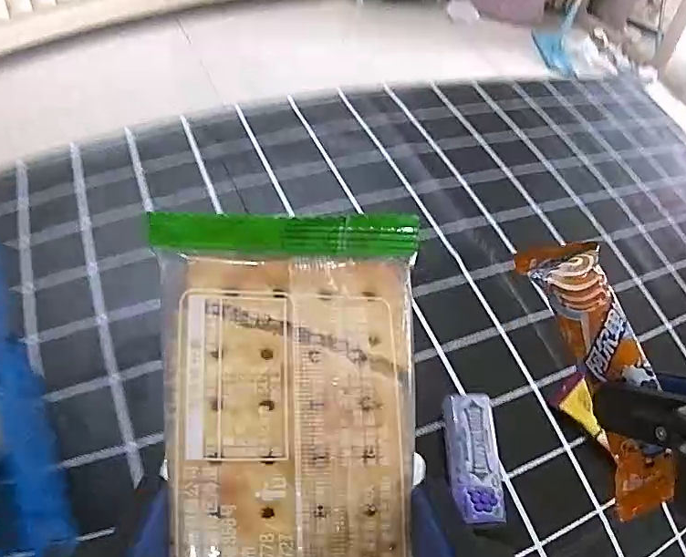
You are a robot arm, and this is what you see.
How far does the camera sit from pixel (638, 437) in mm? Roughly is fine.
163 millimeters or so.
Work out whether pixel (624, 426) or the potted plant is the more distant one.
This photo doesn't show any potted plant.
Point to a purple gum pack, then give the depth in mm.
(477, 460), 294 millimeters
